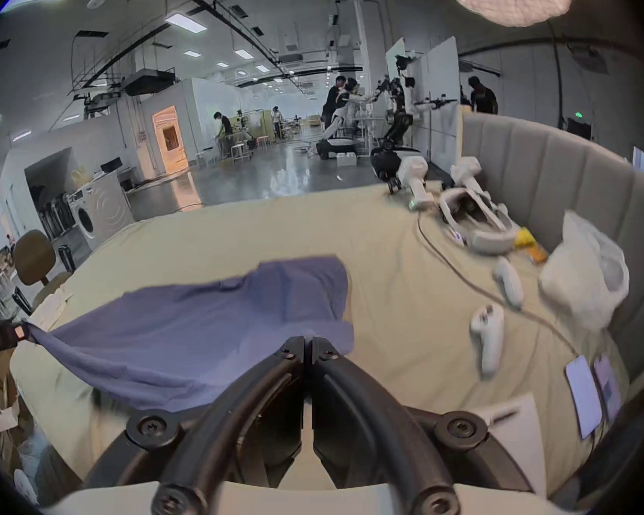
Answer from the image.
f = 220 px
Q1. the depth at the shirt located at (201,328)?
A1. 37.8 cm

Q2. Compared to pixel (270,251), how much farther from the lens is pixel (454,110)?
A2. 119.8 cm

Q3. What depth does the camera see pixel (218,145) at?
A3. 542.9 cm

